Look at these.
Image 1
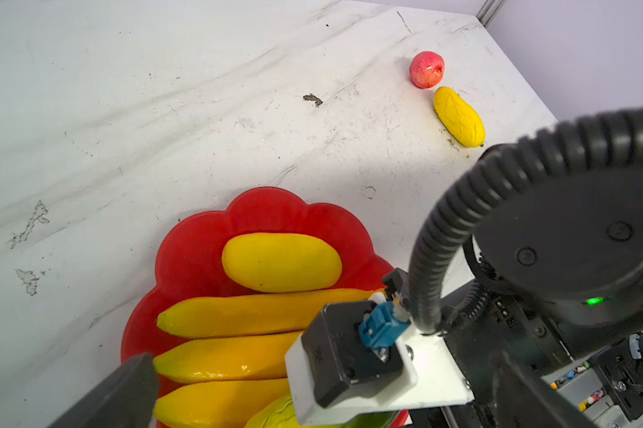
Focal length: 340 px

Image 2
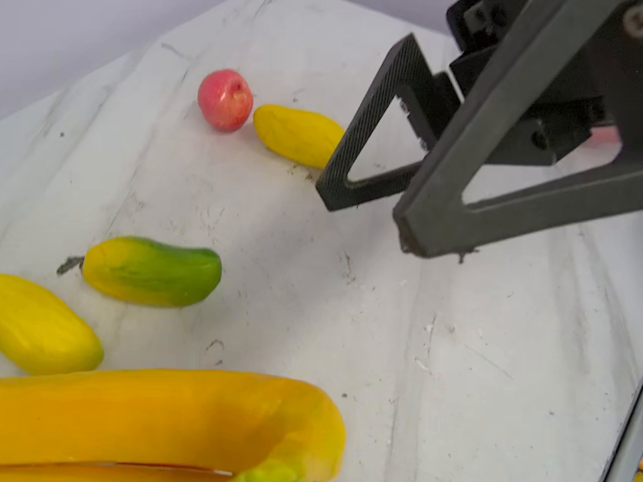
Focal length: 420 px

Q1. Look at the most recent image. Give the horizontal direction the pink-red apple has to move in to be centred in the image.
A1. right

